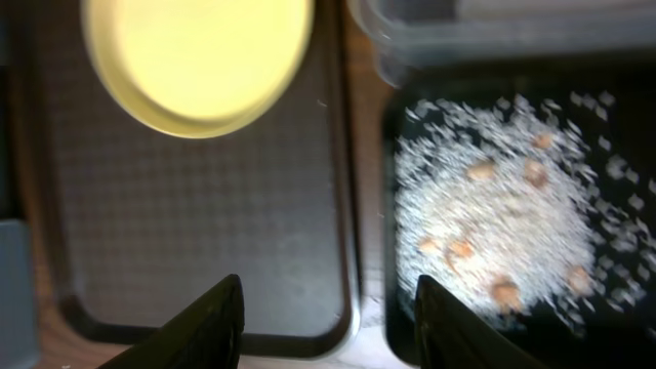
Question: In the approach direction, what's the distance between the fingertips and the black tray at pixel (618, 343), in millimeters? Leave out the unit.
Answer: 87

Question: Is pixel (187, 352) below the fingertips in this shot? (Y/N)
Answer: Y.

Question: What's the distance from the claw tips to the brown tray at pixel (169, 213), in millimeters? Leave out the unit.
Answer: 239

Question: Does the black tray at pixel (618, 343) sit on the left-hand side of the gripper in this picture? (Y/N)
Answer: N.

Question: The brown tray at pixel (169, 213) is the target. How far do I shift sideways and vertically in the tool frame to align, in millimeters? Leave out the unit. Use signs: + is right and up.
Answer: [-138, -75]

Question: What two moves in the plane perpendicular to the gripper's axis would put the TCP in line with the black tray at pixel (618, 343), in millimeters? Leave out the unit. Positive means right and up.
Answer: [197, -119]

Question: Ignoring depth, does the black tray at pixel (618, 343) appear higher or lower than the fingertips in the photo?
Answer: Lower.

